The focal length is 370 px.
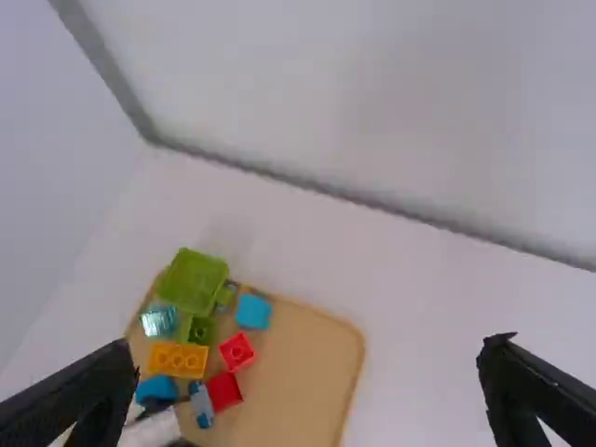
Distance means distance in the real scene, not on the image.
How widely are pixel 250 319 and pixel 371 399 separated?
6.23 inches

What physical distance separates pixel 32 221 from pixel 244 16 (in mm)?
323

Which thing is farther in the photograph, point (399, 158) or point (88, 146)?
point (88, 146)

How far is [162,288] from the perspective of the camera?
41.5cm

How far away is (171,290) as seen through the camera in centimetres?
41.5

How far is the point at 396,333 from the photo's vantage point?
426mm

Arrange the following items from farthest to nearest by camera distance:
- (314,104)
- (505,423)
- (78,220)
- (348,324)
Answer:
1. (78,220)
2. (348,324)
3. (314,104)
4. (505,423)

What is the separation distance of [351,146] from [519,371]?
1.228ft

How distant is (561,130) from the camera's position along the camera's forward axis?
0.315 meters

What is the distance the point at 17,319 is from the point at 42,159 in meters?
0.191

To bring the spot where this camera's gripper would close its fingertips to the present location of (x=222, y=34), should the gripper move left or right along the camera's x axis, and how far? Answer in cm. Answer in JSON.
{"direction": "left", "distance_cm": 8.3}

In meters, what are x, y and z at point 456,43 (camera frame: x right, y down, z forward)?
(0.118, -0.144, 0.282)

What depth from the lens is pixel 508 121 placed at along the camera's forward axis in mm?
326

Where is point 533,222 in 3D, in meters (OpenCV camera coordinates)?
(0.271, -0.006, 0.431)

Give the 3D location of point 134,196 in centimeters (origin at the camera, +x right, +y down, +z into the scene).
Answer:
(-25.3, -4.6, 53.4)

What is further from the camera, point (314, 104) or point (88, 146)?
point (88, 146)

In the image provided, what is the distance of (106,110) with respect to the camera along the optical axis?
463mm

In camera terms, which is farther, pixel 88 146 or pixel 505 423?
pixel 88 146

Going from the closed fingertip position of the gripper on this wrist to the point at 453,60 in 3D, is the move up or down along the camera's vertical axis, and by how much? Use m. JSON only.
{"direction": "up", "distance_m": 0.171}

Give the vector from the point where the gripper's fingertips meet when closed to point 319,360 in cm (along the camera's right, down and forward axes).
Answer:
(1.5, 11.7, 31.7)

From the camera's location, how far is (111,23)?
1.275 ft

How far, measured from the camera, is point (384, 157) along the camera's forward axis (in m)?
0.427

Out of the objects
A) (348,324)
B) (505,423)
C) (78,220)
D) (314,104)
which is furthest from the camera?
(78,220)

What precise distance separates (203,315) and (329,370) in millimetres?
153

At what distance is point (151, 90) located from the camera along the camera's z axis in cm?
46.7

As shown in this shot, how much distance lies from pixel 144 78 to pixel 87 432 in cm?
46.2

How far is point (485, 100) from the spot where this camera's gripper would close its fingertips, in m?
0.307
